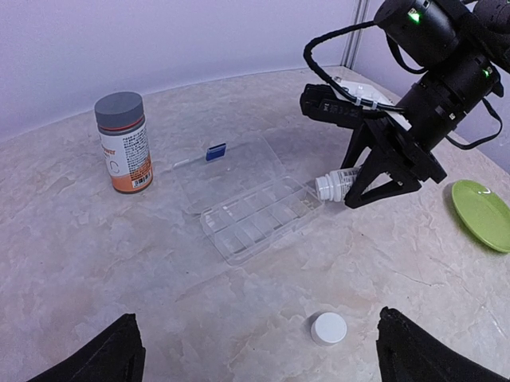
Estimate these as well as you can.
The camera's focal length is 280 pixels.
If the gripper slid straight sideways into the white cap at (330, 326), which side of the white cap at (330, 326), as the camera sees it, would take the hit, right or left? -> Left
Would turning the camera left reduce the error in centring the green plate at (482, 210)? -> No
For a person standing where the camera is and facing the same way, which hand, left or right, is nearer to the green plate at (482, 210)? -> Right
